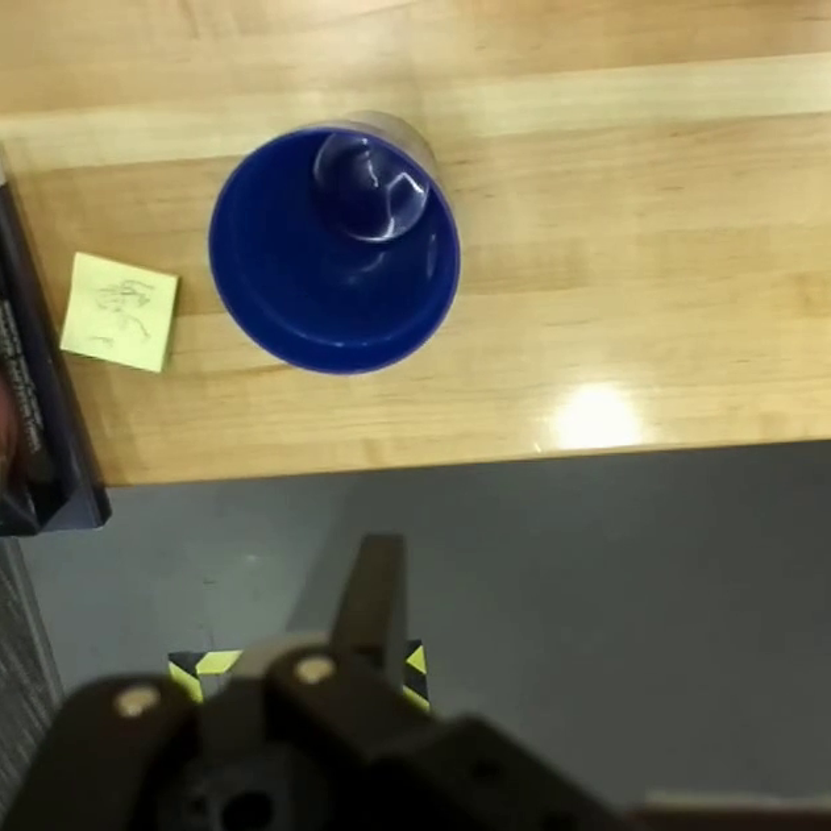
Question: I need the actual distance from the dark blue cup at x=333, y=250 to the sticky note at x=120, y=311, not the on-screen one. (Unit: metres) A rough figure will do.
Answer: approximately 0.12 m

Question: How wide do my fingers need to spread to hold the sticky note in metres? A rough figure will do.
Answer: approximately 0.05 m

